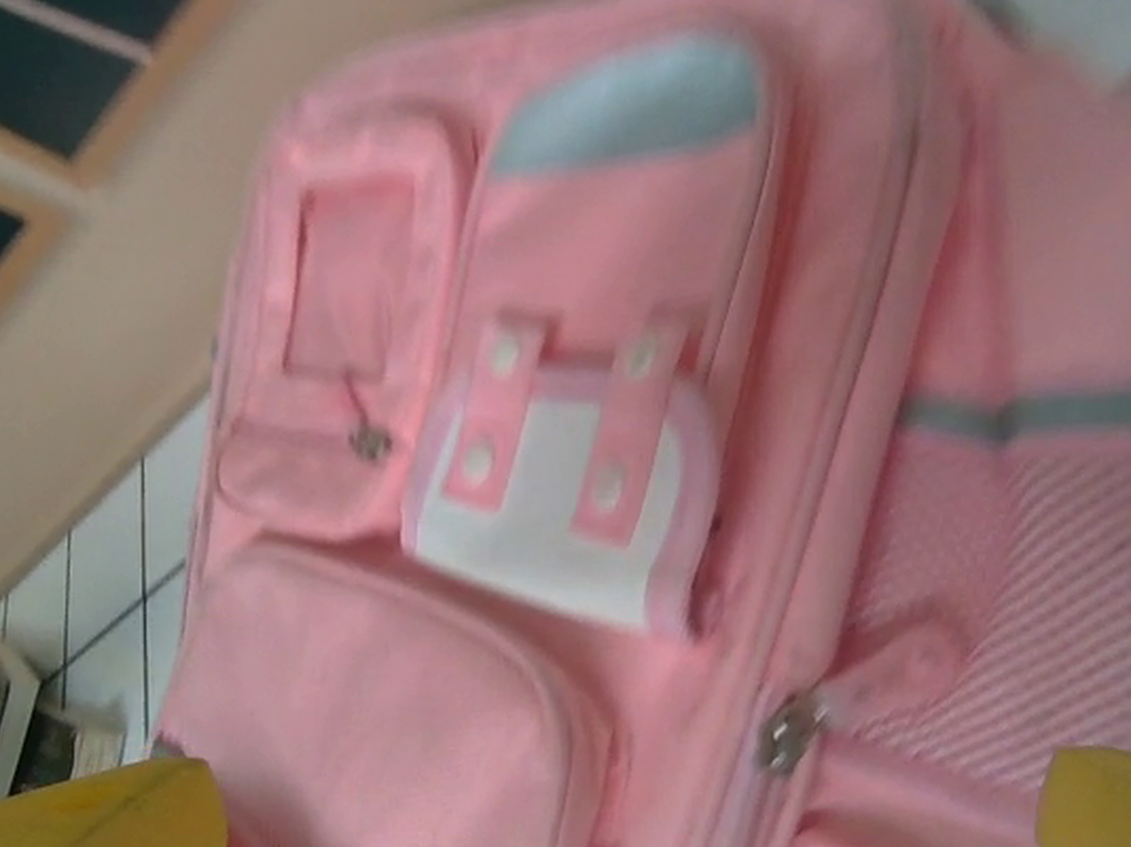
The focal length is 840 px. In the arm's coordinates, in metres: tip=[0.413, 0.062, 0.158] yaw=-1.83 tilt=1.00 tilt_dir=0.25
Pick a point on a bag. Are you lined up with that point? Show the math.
Bag: at (706, 466)
Going straight down, the gripper lands at: (925, 795)
Offset right in the picture ~ -0.030 m
Offset up in the picture ~ 0.070 m
Picture right, in the arm's axes = (cos(yaw), sin(yaw)) = (cos(-1.83), sin(-1.83)) = (-0.256, -0.967)
Picture up, in the arm's axes = (-sin(yaw), cos(yaw)) = (0.967, -0.256)
Move = offset right * picture right + offset up * picture up = -0.030 * (-0.256, -0.967) + 0.070 * (0.967, -0.256) = (0.075, 0.011) m
Target = tip + move = (0.413, 0.062) + (0.075, 0.011) = (0.488, 0.073) m
Distance to move = sqrt(0.075**2 + 0.011**2) = 0.076 m
Lined up (within 0.02 m)? 0.076 >= 0.02, so no
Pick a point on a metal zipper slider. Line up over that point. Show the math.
Metal zipper slider: at (791, 731)
Going straight down, the gripper lands at: (925, 795)
Offset right in the picture ~ -0.020 m
Offset up in the picture ~ 0.012 m
Picture right, in the arm's axes = (cos(yaw), sin(yaw)) = (cos(-1.83), sin(-1.83)) = (-0.256, -0.967)
Picture up, in the arm's axes = (-sin(yaw), cos(yaw)) = (0.967, -0.256)
Move = offset right * picture right + offset up * picture up = -0.020 * (-0.256, -0.967) + 0.012 * (0.967, -0.256) = (0.017, 0.016) m
Target = tip + move = (0.413, 0.062) + (0.017, 0.016) = (0.430, 0.078) m
Distance to move = sqrt(0.017**2 + 0.016**2) = 0.023 m
Lined up before moving (within 0.02 m)? 0.023 >= 0.02, so no
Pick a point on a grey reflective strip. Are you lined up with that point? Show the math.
Grey reflective strip: at (683, 92)
Going straight down, the gripper lands at: (925, 795)
Offset right in the picture ~ -0.029 m
Offset up in the picture ~ 0.180 m
Picture right, in the arm's axes = (cos(yaw), sin(yaw)) = (cos(-1.83), sin(-1.83)) = (-0.256, -0.967)
Picture up, in the arm's axes = (-sin(yaw), cos(yaw)) = (0.967, -0.256)
Move = offset right * picture right + offset up * picture up = -0.029 * (-0.256, -0.967) + 0.180 * (0.967, -0.256) = (0.181, -0.018) m
Target = tip + move = (0.413, 0.062) + (0.181, -0.018) = (0.594, 0.044) m
Distance to move = sqrt(0.181**2 + (-0.018)**2) = 0.182 m
Lined up (within 0.02 m)? 0.182 >= 0.02, so no
